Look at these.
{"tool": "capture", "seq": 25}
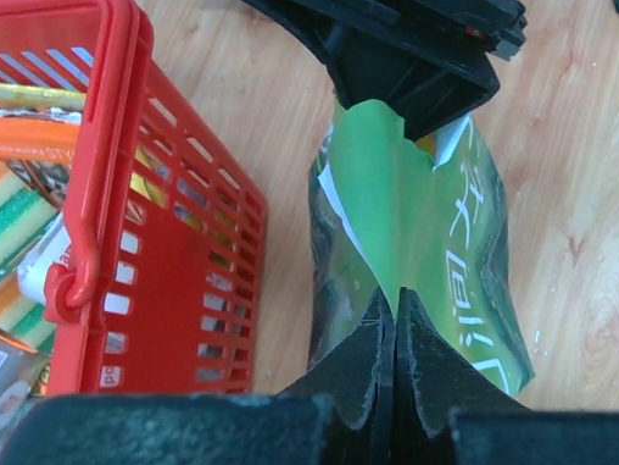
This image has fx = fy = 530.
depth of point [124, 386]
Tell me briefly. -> The depth is 274 mm.
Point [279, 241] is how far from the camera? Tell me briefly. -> Close to 472 mm.
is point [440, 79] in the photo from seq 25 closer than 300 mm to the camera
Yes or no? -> yes
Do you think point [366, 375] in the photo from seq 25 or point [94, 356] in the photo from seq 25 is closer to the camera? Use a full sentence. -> Point [366, 375] in the photo from seq 25 is closer to the camera.
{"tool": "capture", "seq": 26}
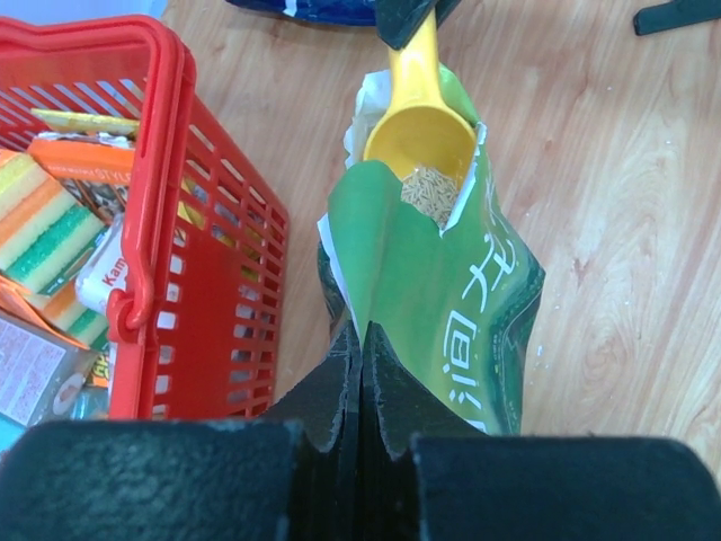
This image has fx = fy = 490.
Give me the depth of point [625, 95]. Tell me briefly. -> 412 mm, roughly.
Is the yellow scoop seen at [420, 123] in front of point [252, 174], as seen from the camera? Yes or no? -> yes
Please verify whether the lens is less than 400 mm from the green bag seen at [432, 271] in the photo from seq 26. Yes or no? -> yes
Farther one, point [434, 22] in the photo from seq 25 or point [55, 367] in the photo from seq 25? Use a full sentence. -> The more distant is point [55, 367] in the photo from seq 25.
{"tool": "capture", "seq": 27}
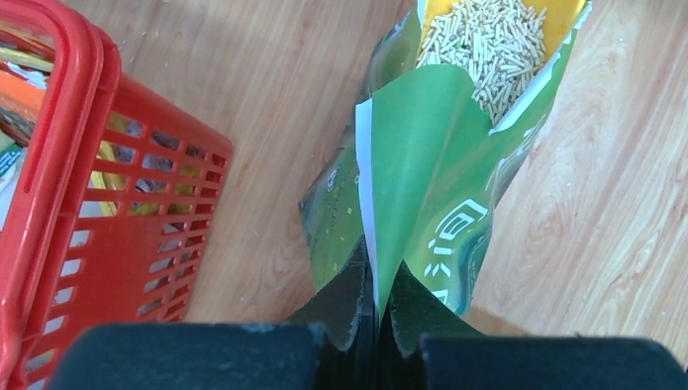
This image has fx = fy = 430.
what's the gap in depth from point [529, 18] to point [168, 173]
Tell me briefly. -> Close to 146 mm.
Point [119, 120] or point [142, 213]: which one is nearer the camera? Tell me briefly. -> It looks like point [119, 120] is nearer.
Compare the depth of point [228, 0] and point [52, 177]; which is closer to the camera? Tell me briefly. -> Going with point [52, 177].
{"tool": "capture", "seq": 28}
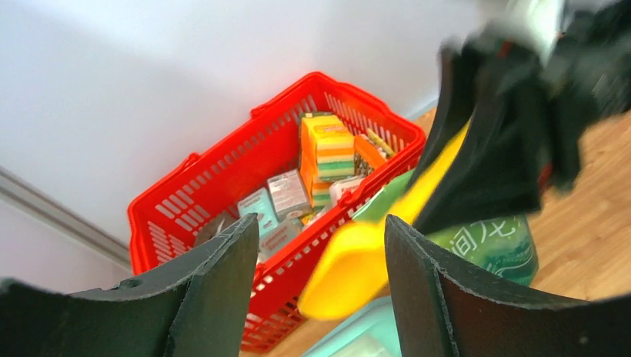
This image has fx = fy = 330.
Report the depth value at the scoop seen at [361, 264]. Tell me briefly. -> 261 mm.
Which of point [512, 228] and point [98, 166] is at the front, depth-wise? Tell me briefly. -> Point [512, 228].
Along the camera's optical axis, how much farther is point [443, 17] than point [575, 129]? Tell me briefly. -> Looks like 557 mm.
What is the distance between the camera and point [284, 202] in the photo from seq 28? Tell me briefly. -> It's roughly 650 mm from the lens.
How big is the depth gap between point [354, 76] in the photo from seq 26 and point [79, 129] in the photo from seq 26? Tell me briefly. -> I'd say 157 mm.
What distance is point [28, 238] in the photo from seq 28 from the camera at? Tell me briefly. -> 534 mm or so.
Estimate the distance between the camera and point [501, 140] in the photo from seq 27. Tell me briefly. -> Its depth is about 142 mm.
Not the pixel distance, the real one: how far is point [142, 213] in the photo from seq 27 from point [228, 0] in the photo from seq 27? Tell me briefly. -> ~240 mm
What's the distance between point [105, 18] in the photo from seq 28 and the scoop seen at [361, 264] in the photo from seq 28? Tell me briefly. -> My estimate is 509 mm.
